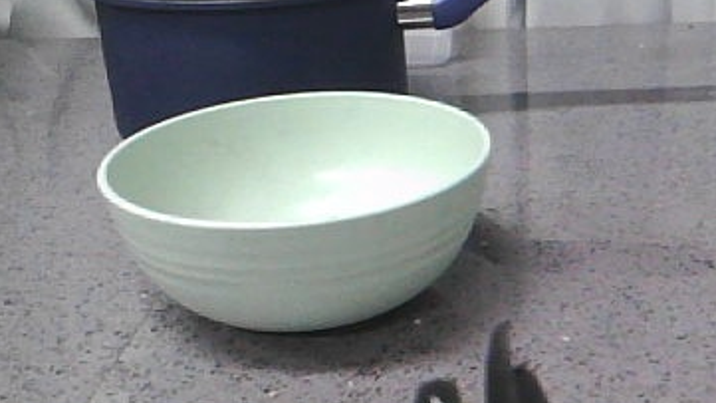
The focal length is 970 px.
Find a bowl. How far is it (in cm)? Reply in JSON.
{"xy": [262, 167], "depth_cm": 39.7}
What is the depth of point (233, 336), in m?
0.335
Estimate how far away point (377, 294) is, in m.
0.308
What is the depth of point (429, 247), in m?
0.310
